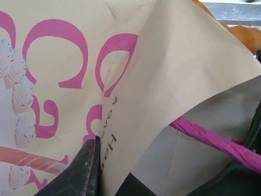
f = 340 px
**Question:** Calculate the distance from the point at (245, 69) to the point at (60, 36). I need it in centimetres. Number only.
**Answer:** 7.9

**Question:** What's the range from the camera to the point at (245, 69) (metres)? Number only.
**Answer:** 0.112

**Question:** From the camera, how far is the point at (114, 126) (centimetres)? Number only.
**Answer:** 11.9

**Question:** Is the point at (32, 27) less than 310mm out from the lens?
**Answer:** Yes.

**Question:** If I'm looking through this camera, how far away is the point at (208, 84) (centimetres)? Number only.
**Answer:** 10.4

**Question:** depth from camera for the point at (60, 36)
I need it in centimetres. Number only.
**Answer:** 14.8

